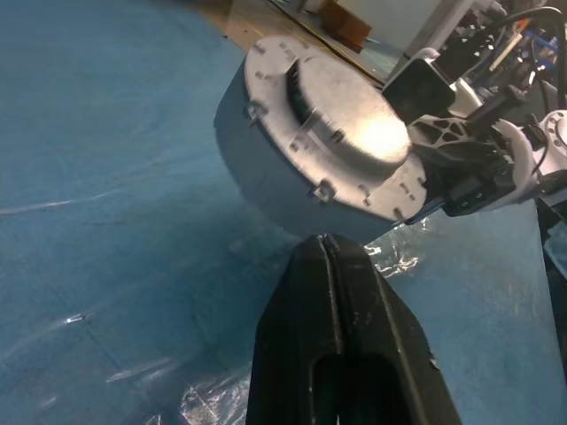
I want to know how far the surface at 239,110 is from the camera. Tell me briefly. The surface at 239,110 sits about 124 millimetres away.
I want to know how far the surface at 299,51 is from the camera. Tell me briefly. The surface at 299,51 sits about 155 millimetres away.
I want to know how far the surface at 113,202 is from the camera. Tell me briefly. The surface at 113,202 sits about 180 millimetres away.
